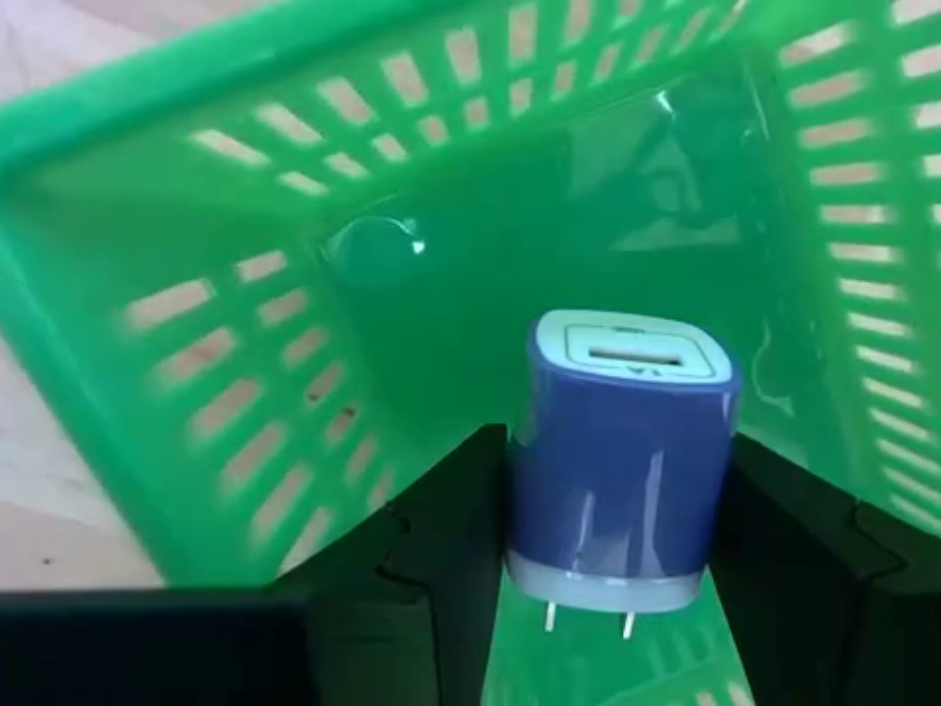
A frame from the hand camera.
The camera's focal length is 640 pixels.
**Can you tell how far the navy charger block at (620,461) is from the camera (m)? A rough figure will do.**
About 0.08 meters.

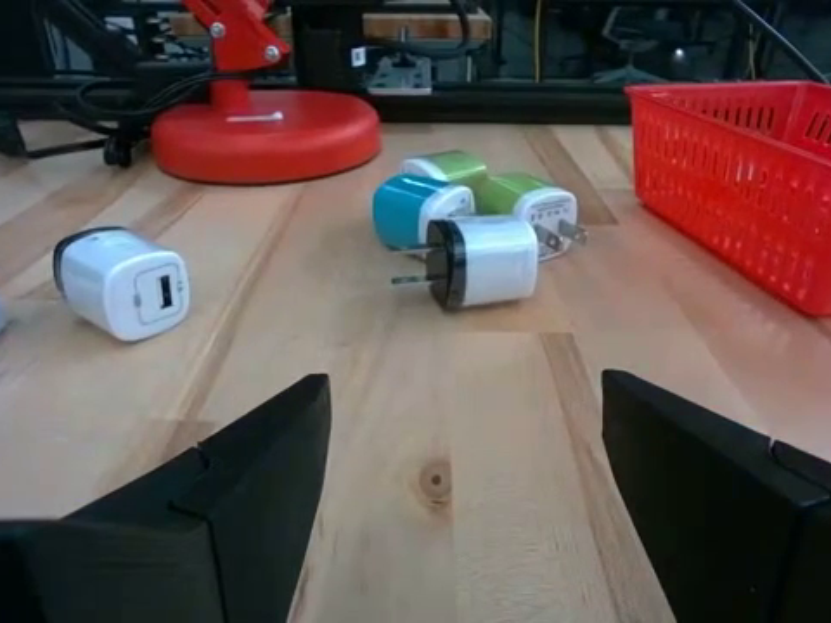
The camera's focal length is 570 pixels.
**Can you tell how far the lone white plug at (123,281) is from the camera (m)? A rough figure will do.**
About 0.18 meters.

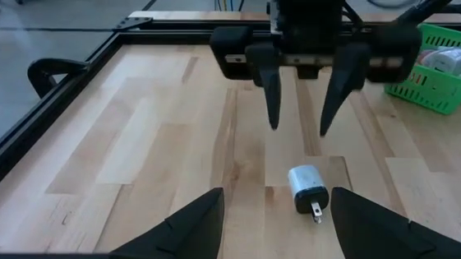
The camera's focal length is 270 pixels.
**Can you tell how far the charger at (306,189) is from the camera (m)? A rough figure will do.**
About 0.23 meters.

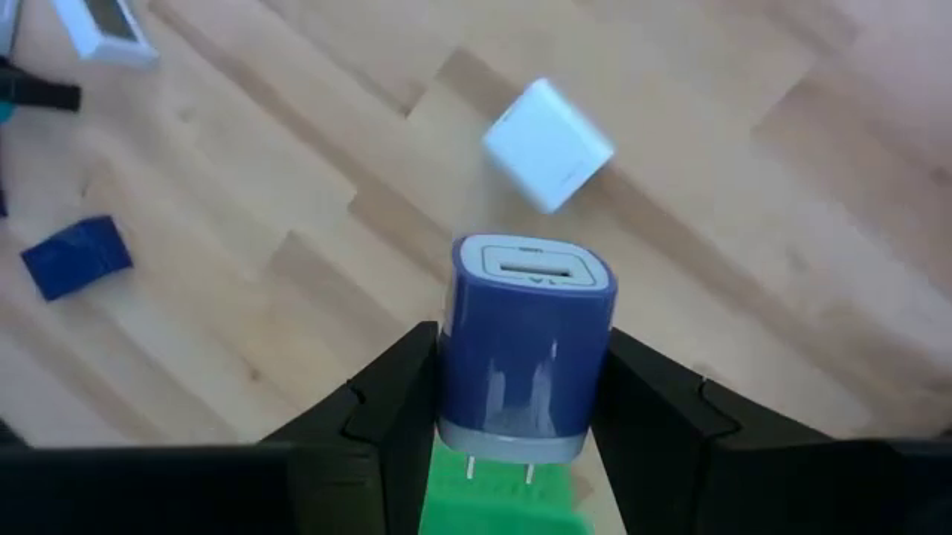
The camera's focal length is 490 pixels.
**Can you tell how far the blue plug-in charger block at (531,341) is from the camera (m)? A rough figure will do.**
About 0.08 meters.

